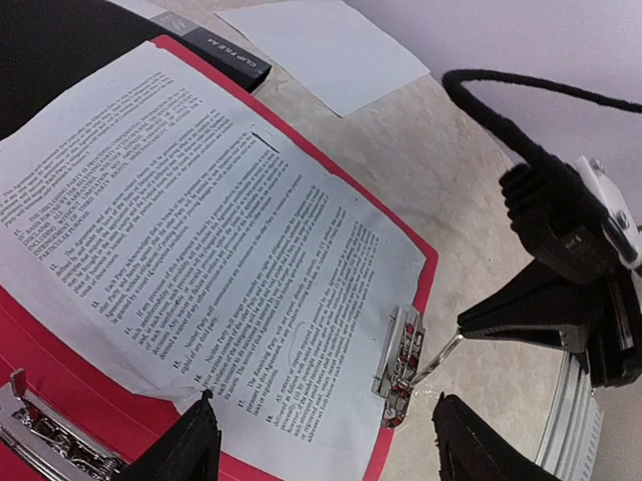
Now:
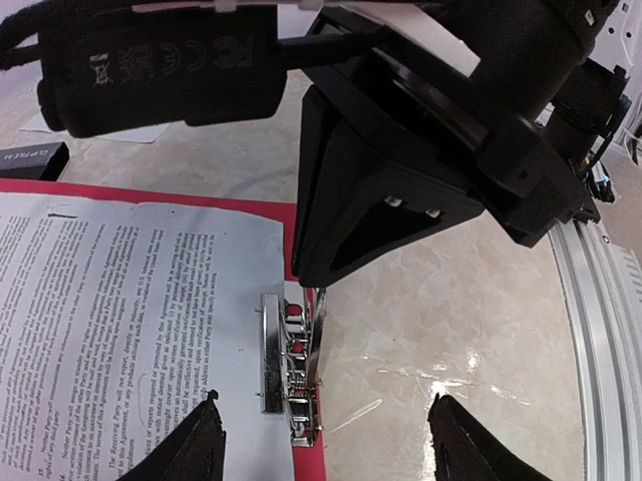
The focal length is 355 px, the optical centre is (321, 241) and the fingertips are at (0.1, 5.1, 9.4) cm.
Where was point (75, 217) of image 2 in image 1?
[277, 152]
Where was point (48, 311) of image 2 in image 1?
[234, 224]
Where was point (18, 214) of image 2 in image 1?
[221, 112]
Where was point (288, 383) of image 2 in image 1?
[396, 380]
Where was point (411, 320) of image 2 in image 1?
[466, 375]
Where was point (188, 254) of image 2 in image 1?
[359, 243]
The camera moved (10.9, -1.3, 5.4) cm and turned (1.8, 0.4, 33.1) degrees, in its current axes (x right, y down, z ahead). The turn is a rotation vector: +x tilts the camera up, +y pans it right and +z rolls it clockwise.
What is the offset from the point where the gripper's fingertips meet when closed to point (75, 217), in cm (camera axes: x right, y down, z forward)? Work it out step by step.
Same point in image 1: (277, 152)
Lens distortion: too large to triangulate
Depth by eye: about 20.5 cm
Right of the camera: about -17.1 cm
Down from the camera: about -1.6 cm
From the fingertips = (right, down, depth) - fingertips = (-17.1, -1.6, 20.5) - (0.1, 5.1, 9.4) = (-17.2, -6.7, 11.1) cm
Between the fingers? no
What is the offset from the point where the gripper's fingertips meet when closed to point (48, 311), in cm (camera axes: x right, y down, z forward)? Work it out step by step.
Same point in image 1: (234, 224)
Lens distortion: too large to triangulate
Depth by eye: about 16.2 cm
Right of the camera: about -16.0 cm
Down from the camera: about 4.1 cm
From the fingertips = (right, down, depth) - fingertips = (-16.0, 4.1, 16.2) - (0.1, 5.1, 9.4) = (-16.1, -1.0, 6.8) cm
Between the fingers? no
